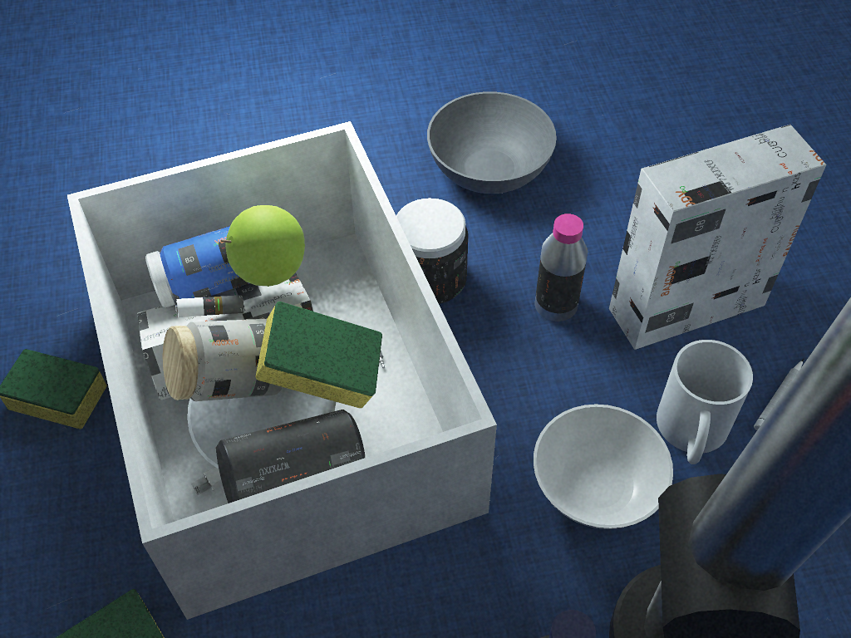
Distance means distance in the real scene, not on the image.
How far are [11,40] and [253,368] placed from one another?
793mm

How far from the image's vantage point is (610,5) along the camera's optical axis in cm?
144.5

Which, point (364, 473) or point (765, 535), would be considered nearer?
point (765, 535)

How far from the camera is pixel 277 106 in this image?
1321mm

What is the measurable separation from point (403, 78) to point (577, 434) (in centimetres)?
60.0

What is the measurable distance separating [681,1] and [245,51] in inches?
25.17

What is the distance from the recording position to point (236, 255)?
95.8 cm

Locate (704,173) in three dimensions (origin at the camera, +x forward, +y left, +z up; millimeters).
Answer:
(930, -263, 138)

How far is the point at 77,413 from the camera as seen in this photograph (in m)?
1.009

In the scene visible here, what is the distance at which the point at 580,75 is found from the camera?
4.439ft

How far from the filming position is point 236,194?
1.063 meters

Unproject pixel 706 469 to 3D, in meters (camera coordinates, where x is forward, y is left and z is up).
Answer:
(0.992, -0.283, -0.152)

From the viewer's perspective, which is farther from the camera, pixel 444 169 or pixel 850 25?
pixel 850 25

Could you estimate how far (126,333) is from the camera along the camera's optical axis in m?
1.071

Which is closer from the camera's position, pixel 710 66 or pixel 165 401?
pixel 165 401

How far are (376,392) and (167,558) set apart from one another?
31.4cm

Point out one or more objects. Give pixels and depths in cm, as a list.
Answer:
- jar [438,244]: 104.7 cm
- mug [709,381]: 102.0 cm

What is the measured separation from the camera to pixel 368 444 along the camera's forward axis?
1.010 meters
